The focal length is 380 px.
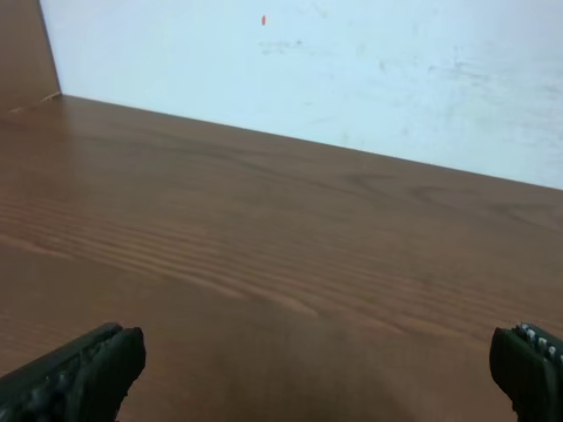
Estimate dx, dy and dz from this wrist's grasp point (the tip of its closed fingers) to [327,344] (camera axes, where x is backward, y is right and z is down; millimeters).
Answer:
(-196, 27, 69)

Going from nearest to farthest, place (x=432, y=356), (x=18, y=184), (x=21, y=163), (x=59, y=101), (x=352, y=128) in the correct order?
(x=432, y=356) → (x=18, y=184) → (x=21, y=163) → (x=352, y=128) → (x=59, y=101)

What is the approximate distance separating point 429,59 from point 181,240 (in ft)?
1.316

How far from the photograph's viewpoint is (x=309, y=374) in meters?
0.269

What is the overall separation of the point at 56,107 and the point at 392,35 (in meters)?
0.527

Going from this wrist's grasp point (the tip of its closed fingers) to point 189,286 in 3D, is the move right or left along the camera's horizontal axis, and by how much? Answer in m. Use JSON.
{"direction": "left", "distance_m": 0.086}

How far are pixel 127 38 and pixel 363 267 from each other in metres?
0.507

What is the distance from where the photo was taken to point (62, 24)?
0.621 metres

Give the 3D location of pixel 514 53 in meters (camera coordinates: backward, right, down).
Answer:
(-0.470, 0.308, -0.209)

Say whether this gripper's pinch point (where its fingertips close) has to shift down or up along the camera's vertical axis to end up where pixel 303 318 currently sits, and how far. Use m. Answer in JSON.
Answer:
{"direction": "down", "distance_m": 0.054}

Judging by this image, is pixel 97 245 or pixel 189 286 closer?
pixel 189 286

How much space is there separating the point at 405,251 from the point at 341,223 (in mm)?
77

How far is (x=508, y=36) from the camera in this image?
18.24 inches

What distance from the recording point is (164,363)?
271 millimetres

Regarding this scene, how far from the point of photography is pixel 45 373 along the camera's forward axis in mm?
72

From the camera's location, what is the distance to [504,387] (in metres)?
0.092

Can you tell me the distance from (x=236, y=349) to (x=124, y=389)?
0.196 metres

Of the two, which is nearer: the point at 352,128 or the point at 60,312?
the point at 60,312

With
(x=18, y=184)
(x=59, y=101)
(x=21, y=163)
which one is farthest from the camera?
(x=59, y=101)

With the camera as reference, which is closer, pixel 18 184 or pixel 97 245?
pixel 97 245

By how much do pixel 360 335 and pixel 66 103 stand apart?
60.5 cm

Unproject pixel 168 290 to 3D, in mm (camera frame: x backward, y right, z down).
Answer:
(-328, -93, 66)

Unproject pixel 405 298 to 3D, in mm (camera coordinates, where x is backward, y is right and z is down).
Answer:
(-334, 112, 79)

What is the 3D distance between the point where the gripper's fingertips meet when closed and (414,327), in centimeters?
24.5

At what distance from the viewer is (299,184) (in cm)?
49.2

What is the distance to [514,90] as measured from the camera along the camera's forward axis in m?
0.492

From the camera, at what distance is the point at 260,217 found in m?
0.425
